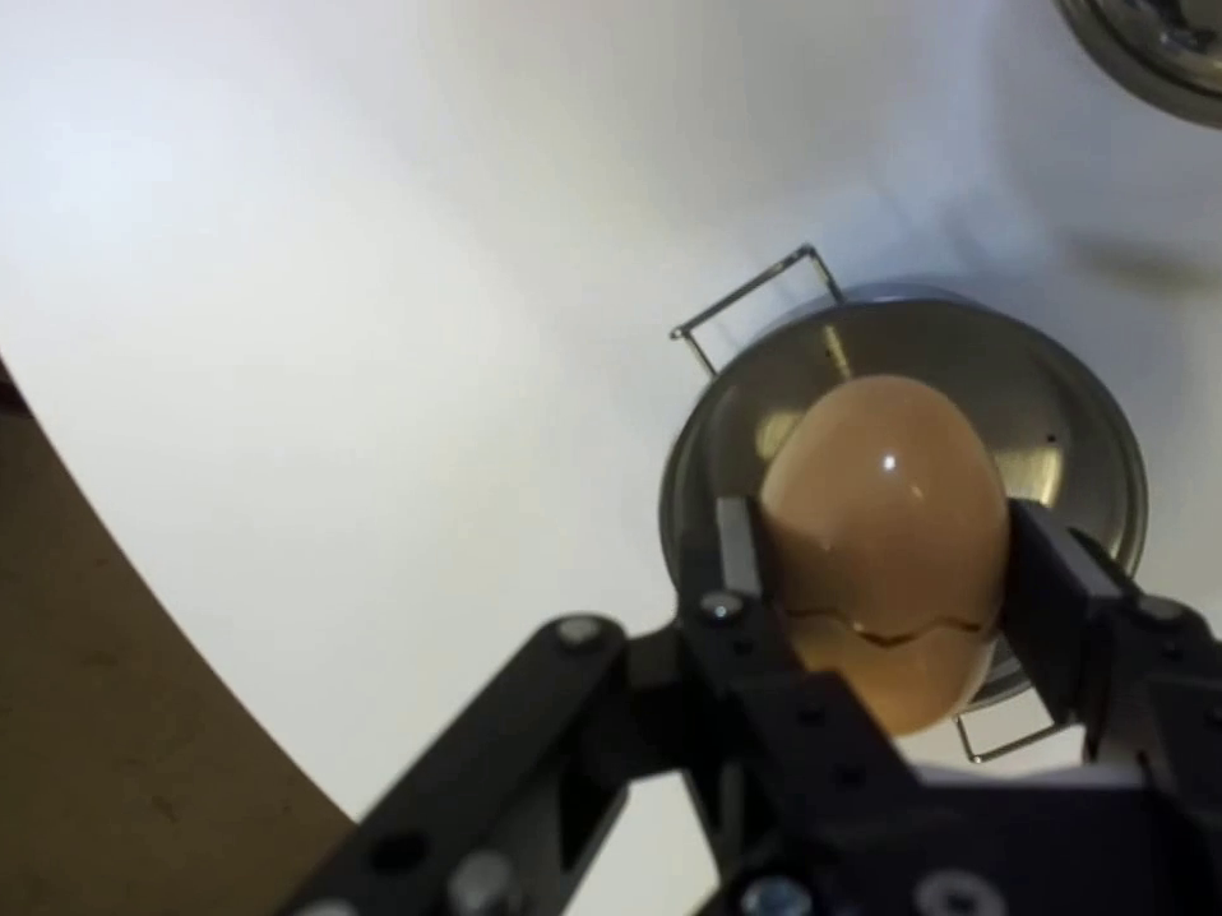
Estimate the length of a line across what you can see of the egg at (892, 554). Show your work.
True span ≈ 6.1 cm
Edge pixels: (860, 378), (924, 729)
Span in the image = √((924 - 860)² + (729 - 378)²) = 357 px
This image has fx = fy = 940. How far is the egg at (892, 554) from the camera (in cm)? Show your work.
Distance from the camera = focal length · true span / span in the image = 940 · 6.1 / 357 = 16.1 cm
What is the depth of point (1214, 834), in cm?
8.0
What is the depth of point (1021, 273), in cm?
21.8
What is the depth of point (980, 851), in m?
0.078
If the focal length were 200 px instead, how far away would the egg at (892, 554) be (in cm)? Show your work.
Distance from the camera = focal length · true span / span in the image = 200 · 6.1 / 357 = 3.4 cm
